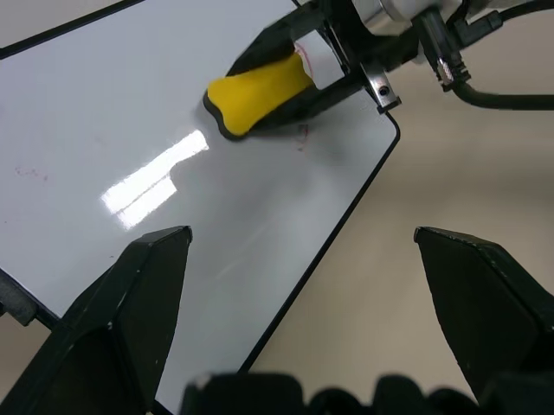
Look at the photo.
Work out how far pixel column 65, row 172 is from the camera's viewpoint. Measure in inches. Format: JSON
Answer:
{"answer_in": 6.0}
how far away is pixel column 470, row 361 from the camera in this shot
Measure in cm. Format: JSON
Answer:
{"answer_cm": 7.6}
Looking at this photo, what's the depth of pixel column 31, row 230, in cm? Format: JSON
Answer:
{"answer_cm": 14.0}
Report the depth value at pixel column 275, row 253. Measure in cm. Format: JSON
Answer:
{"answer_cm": 20.1}
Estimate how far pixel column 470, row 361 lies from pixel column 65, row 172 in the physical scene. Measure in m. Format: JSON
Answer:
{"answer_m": 0.167}
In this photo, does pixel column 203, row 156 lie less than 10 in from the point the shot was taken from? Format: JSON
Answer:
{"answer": true}
